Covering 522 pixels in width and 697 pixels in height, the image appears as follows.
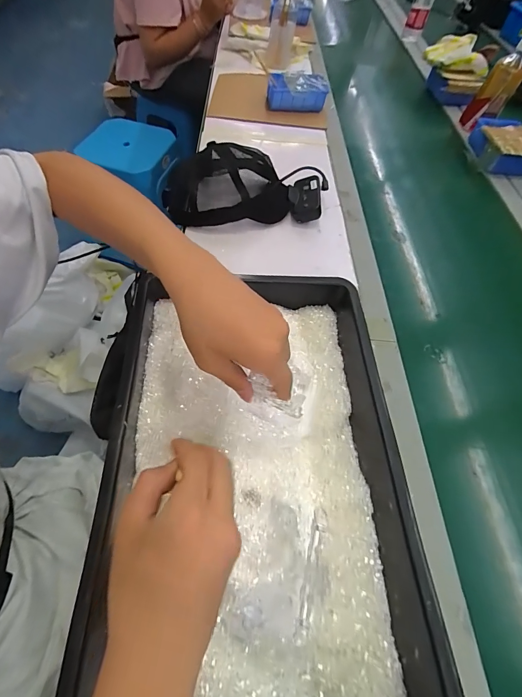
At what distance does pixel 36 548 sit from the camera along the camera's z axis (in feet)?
1.238

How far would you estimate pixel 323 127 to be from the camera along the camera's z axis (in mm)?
795

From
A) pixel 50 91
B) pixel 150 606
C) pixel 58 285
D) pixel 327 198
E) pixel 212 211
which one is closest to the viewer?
pixel 150 606

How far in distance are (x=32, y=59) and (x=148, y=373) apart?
1.652 metres

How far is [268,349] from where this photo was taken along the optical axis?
0.266 metres

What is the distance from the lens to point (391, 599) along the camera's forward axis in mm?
348

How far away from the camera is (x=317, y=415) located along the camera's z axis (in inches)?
16.25

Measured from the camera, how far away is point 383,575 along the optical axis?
1.162ft

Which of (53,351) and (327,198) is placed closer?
(327,198)

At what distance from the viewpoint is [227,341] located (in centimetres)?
26.5

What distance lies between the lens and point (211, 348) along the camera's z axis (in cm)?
27.2

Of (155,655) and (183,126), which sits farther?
(183,126)

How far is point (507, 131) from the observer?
2.477 ft

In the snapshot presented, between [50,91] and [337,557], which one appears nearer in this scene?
[337,557]

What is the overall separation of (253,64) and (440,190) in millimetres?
656

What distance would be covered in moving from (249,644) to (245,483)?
0.123m

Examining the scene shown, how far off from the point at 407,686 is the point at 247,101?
1.228m

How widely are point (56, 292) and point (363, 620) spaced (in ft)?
2.831

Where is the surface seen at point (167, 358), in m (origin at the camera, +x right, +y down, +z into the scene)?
(-0.117, 0.009, 0.403)

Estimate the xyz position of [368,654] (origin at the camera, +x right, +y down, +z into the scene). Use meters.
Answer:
(0.084, 0.250, 0.330)

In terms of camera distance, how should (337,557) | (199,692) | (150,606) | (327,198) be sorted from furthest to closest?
1. (327,198)
2. (337,557)
3. (199,692)
4. (150,606)

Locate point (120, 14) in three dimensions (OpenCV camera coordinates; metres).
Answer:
(-0.487, -1.159, 0.988)

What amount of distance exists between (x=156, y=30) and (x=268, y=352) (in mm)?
1321
